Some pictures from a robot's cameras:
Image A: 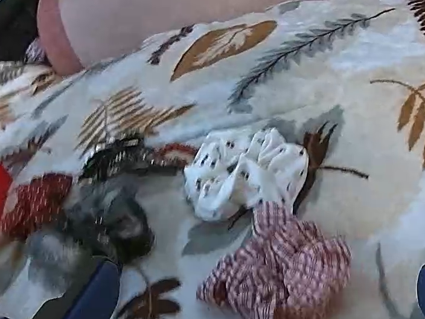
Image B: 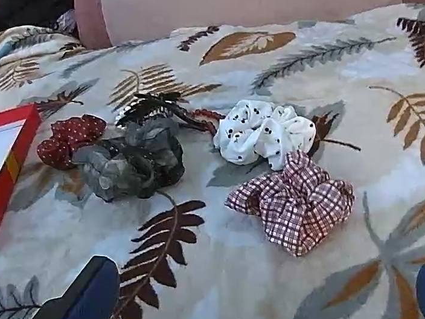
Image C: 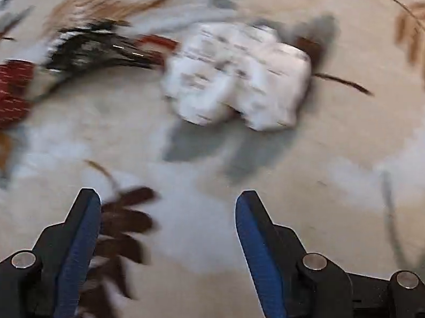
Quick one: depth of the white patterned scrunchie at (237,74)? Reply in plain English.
Close to 7.6 inches.

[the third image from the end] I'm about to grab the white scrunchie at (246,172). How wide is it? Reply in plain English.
It measures about 3.6 inches.

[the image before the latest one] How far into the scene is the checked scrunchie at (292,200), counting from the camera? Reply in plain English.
The depth is 10.1 inches.

